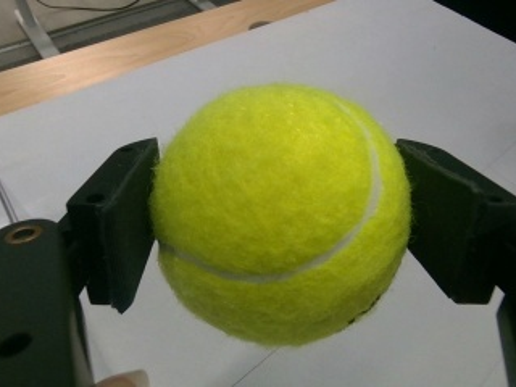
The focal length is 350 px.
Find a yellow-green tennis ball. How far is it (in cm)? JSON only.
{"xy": [279, 197], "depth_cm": 7.5}
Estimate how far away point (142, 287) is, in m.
0.228
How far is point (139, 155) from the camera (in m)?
0.095
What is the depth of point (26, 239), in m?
0.072
